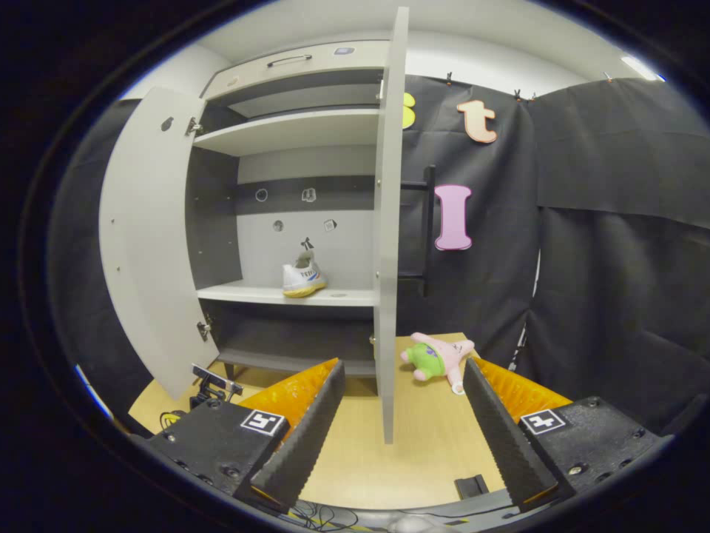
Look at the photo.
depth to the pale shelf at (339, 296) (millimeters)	523
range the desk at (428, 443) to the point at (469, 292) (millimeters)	775
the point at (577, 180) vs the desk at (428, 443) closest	desk at (428, 443)
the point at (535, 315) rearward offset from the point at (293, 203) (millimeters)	144
